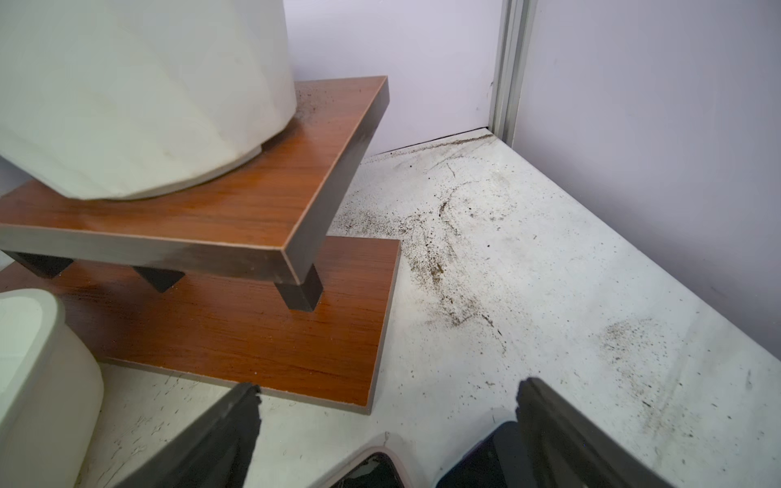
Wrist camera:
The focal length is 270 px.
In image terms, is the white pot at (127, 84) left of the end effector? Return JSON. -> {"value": true}
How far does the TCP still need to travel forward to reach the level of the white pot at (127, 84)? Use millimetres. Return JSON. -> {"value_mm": 23}
